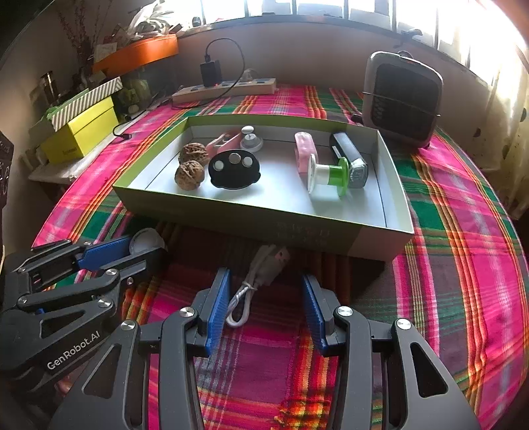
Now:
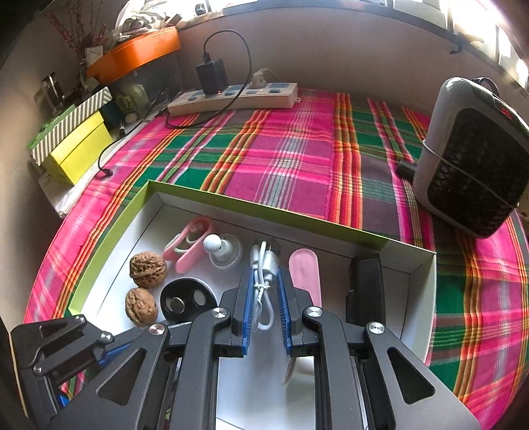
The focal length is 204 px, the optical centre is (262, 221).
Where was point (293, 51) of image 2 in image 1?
[271, 56]
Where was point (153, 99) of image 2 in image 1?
[154, 94]
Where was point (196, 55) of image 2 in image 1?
[190, 60]
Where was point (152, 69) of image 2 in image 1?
[156, 67]
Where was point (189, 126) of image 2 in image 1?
[195, 106]
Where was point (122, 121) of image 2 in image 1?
[124, 112]
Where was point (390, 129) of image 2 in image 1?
[346, 102]
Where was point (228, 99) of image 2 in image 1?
[225, 88]
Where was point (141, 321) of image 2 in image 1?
[193, 176]
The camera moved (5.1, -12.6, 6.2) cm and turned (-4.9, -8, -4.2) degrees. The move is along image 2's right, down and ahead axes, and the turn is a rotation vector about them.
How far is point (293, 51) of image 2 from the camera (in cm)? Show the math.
Match in image 1: (271, 56)
Lens distortion: too large to triangulate
Depth by eye ~ 31.4 cm
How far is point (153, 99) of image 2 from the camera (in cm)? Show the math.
Match in image 1: (154, 94)
Lens distortion: too large to triangulate
Depth by eye ~ 39.6 cm
